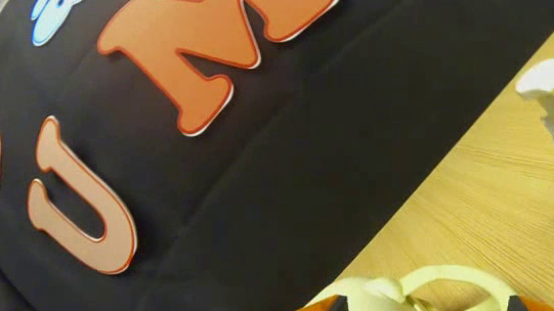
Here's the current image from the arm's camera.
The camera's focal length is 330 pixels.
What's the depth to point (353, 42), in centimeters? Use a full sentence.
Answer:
The range from the camera to point (353, 42) is 62.7 cm.
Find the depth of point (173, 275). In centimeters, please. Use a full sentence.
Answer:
Along the camera's viewing axis, point (173, 275) is 72.2 cm out.
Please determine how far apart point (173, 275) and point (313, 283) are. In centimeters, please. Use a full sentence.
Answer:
From point (173, 275) to point (313, 283) it is 34.7 cm.
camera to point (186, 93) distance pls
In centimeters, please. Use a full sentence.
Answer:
Measured from the camera, point (186, 93) is 63.5 cm away.
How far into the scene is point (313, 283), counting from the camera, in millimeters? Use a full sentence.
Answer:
Point (313, 283) has a depth from the camera of 739 mm.
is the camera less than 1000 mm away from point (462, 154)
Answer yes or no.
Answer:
Yes.
